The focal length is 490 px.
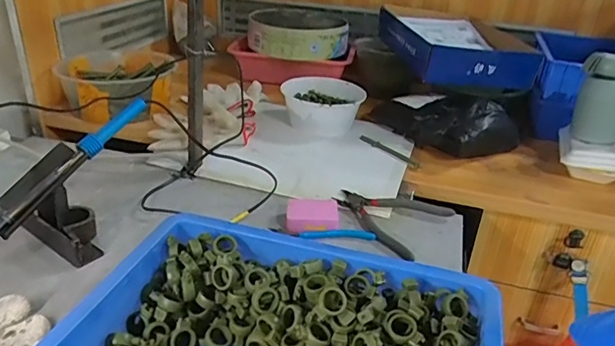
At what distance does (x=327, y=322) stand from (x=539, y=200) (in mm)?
503

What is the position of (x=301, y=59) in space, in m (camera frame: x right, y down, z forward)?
(-0.015, -0.281, 1.209)

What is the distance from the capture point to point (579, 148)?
0.871 meters

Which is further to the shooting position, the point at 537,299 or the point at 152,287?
the point at 537,299

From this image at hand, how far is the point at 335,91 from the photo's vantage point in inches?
43.20

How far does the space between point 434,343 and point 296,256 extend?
17.6 centimetres

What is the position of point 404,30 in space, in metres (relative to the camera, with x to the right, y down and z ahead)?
(0.224, -0.328, 1.123)

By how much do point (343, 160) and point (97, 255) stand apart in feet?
1.529

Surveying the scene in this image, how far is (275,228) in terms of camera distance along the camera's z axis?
70.5 centimetres

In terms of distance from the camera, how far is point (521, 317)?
3.000 feet

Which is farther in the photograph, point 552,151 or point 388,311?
point 552,151

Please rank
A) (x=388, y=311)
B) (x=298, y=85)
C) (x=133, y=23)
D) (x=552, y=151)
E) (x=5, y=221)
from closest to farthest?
1. (x=388, y=311)
2. (x=5, y=221)
3. (x=552, y=151)
4. (x=298, y=85)
5. (x=133, y=23)

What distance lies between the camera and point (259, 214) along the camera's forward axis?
0.722 metres

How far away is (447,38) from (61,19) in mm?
950

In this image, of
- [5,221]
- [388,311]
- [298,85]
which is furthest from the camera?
[298,85]

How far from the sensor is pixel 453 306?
49.0 cm

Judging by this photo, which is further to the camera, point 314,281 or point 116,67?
point 116,67

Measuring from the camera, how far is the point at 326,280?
0.505 m

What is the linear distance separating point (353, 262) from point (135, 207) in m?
0.395

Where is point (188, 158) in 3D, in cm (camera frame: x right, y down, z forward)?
(-21.3, -2.5, 86.8)

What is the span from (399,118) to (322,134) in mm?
194

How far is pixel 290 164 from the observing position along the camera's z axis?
0.901 meters

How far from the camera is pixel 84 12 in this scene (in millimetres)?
1098
